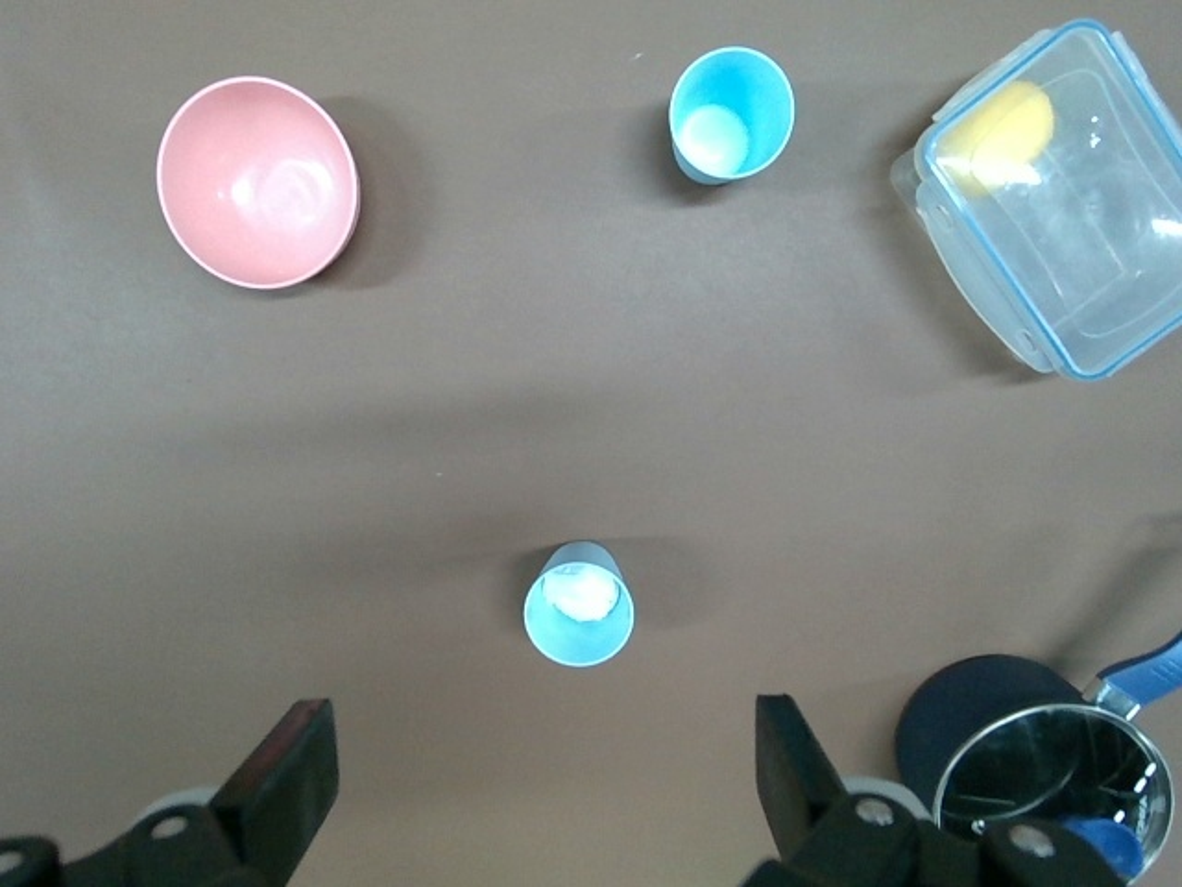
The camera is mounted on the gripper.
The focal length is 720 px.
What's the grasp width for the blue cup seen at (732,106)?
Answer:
about 8 centimeters
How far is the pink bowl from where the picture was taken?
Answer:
about 51 centimeters
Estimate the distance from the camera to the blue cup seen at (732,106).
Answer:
about 50 centimeters
